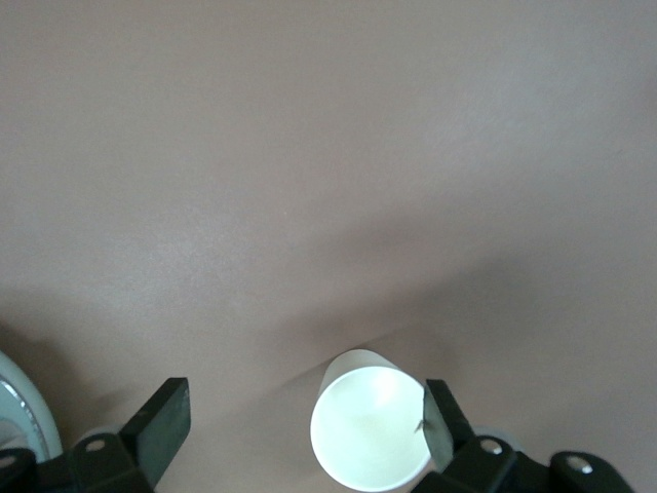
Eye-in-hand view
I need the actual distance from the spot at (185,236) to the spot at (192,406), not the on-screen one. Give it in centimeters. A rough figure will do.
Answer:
13cm
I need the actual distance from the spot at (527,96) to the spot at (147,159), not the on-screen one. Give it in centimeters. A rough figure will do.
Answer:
31cm
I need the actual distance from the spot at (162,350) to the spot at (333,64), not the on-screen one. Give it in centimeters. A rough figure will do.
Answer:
27cm
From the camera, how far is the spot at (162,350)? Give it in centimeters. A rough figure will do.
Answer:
31cm
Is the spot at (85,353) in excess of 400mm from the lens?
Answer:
Nope
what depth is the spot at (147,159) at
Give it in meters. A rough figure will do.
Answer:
0.31m
